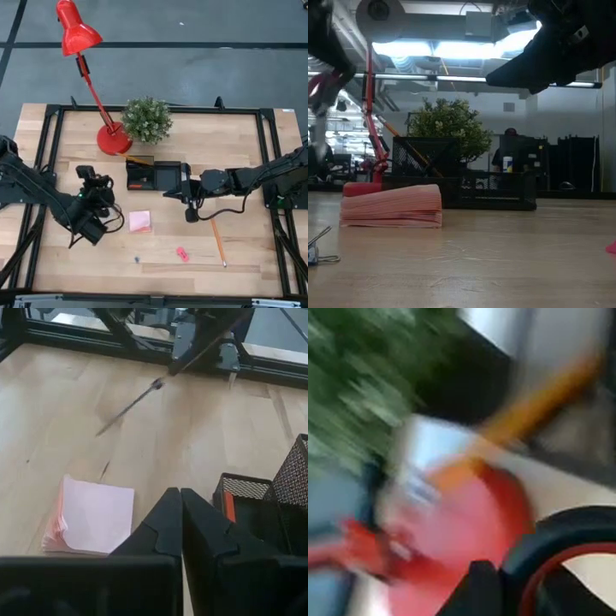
depth order pixel (397, 499) vs pixel (352, 536) - farther:
pixel (397, 499)
additional distance pixel (511, 499) beyond pixel (380, 377):
6.0 centimeters
distance from camera to pixel (489, 553):
34.1 centimeters
camera range to pixel (580, 310):
38.1 centimeters
estimated depth of pixel (457, 353):
36.3 centimeters
